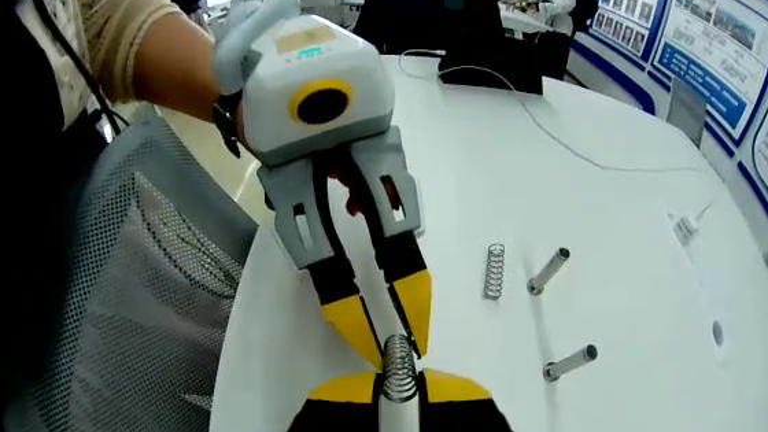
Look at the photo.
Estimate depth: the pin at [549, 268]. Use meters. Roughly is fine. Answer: roughly 0.21 meters
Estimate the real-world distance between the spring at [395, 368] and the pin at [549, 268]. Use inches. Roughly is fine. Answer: roughly 6 inches
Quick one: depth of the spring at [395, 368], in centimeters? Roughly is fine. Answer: roughly 13 centimeters
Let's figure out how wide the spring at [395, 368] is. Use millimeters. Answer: roughly 16 millimeters
